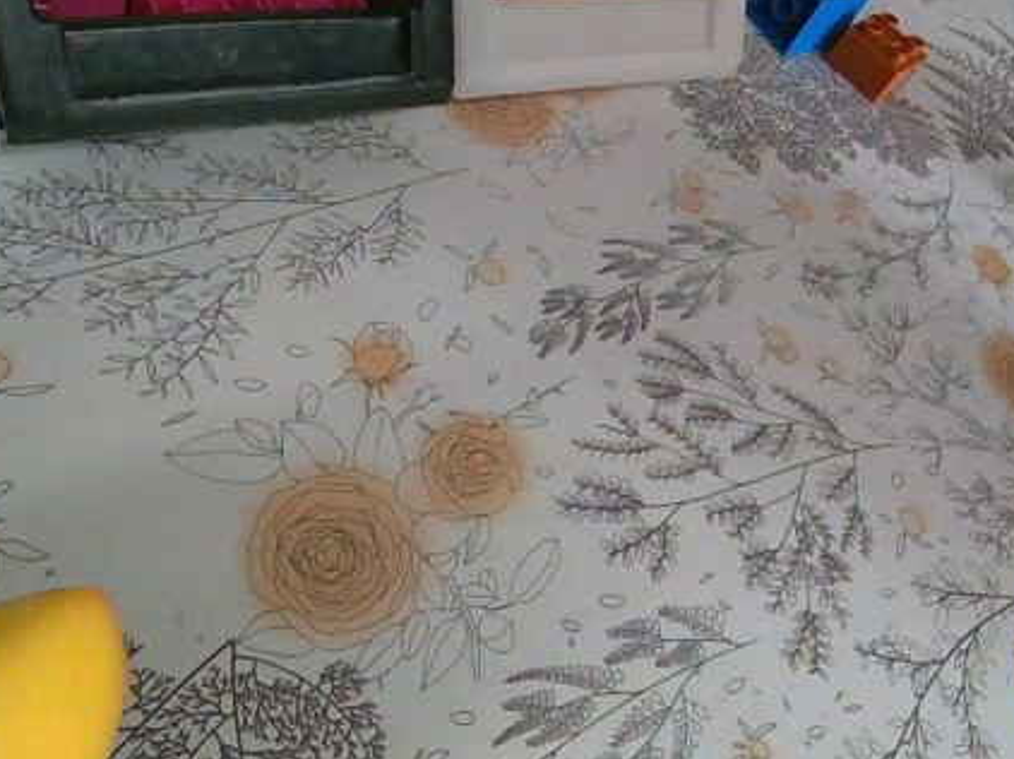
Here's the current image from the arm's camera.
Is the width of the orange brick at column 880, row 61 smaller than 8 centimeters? yep
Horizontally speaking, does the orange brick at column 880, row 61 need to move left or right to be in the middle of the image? left
